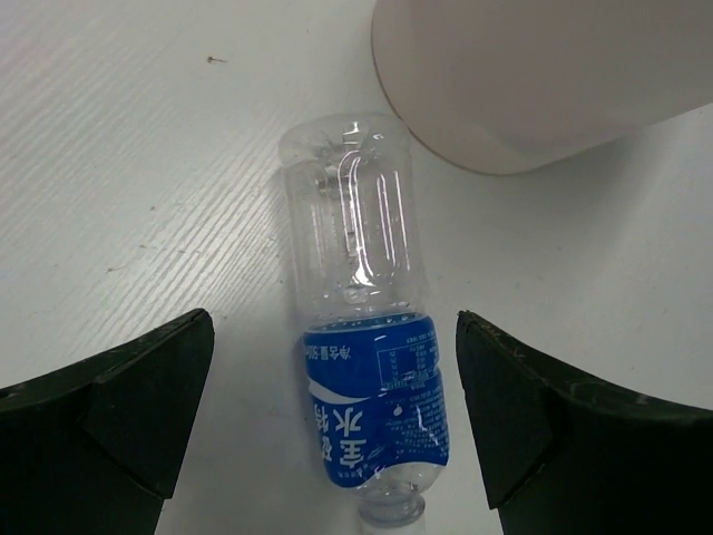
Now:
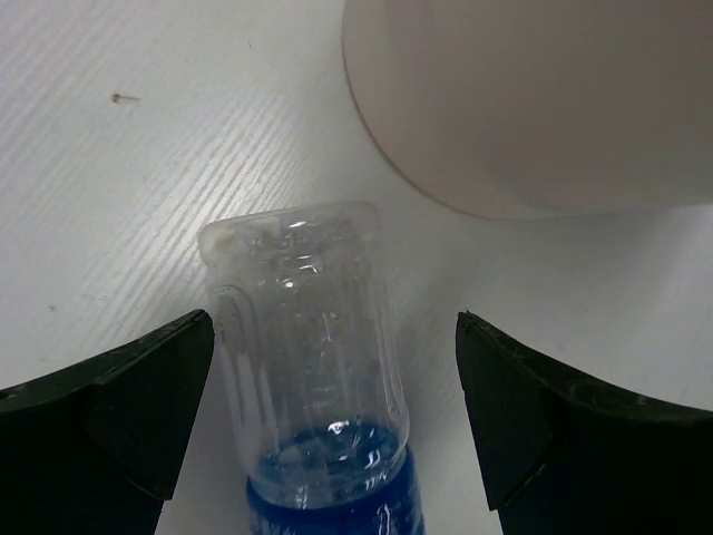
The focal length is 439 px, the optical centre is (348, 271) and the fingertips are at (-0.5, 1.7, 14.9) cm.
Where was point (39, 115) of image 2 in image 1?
[153, 67]
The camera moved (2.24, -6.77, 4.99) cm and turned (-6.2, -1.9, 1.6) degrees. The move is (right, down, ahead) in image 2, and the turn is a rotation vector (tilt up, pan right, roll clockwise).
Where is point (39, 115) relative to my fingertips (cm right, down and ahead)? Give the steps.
Match in image 1: (153, 67)
Lens distortion: small
Corrected for the turn = (153, 67) rotated by (6.2, 1.9, -1.6) degrees = (153, 15)
Disparity in x = 153 - 39 = 114 px
Pixels from centre = 153 - 348 = -195 px
Depth = (focal length · move right - pixels from centre · move ahead) / disparity = (439 · 2.24 - (-195) · 4.99) / 114 = (983.36 - (-973.05)) / 114 = 1956.41 / 114 = 17.2 cm
Right of the camera ≈ -12.3 cm
Down from the camera ≈ -6.2 cm
From the fingertips = (right, down, depth) - fingertips = (-12.3, -6.2, 17.2) - (-0.5, 1.7, 14.9) = (-11.8, -7.9, 2.3) cm
Is that point where the fingertips would close? no
